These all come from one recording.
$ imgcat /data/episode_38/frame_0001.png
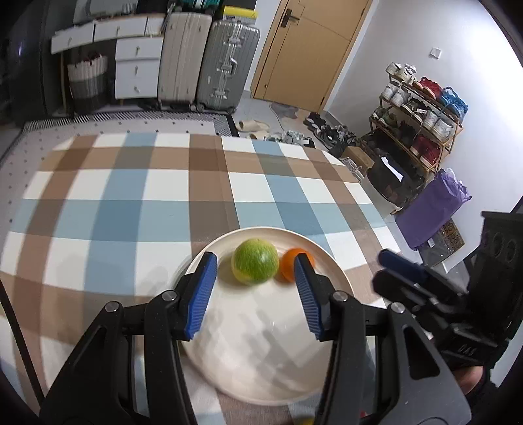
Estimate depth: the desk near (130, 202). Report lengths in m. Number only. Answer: 0.265
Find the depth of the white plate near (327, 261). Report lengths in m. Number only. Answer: 0.269
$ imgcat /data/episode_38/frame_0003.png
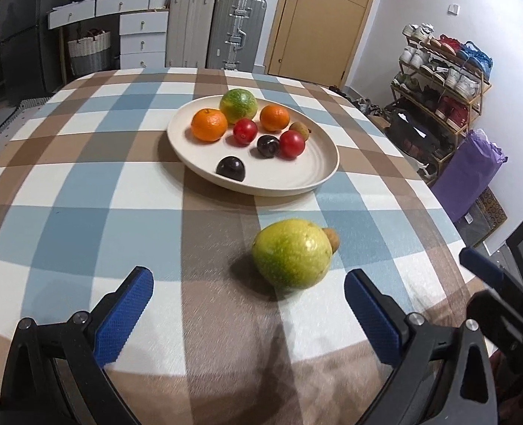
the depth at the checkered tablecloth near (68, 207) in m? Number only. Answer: 0.175
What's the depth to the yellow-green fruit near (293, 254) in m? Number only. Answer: 0.150
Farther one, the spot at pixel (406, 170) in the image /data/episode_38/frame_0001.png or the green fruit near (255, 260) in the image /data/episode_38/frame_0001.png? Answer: spot at pixel (406, 170) in the image /data/episode_38/frame_0001.png
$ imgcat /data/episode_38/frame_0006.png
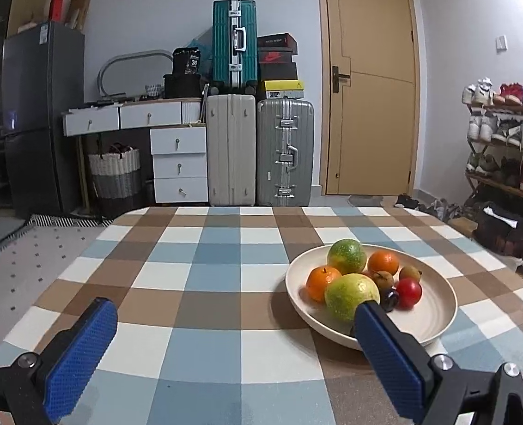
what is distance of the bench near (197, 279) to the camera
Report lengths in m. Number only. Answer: 0.377
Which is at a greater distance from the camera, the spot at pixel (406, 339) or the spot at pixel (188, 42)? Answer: spot at pixel (188, 42)
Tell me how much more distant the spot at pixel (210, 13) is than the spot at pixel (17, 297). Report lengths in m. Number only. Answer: 1.041
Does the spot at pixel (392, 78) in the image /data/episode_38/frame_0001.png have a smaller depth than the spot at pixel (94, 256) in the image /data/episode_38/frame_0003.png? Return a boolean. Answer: False
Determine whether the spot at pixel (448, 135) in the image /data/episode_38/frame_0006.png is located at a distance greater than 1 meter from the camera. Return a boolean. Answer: True
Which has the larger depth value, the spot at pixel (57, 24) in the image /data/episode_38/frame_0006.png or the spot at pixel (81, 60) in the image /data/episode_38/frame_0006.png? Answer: spot at pixel (81, 60) in the image /data/episode_38/frame_0006.png
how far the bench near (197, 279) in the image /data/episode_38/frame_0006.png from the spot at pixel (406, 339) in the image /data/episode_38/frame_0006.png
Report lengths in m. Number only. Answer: 0.331
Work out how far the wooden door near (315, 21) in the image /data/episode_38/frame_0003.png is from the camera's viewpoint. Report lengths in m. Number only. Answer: 1.933
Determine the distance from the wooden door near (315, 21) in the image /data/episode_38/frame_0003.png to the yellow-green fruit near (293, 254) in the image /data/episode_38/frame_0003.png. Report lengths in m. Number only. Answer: 2.937
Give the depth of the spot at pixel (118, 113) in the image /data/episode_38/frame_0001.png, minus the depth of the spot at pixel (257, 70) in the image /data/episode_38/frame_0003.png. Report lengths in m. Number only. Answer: -0.999
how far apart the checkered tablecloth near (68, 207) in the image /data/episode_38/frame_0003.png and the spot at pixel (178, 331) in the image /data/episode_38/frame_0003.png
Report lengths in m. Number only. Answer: 0.168
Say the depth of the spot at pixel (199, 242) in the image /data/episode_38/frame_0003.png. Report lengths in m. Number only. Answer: 0.194
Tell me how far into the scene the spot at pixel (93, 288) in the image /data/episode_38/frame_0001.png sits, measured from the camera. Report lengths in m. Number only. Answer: 0.167
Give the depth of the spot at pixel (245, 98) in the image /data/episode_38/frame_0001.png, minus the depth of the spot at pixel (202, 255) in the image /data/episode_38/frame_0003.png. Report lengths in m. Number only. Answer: 2.105
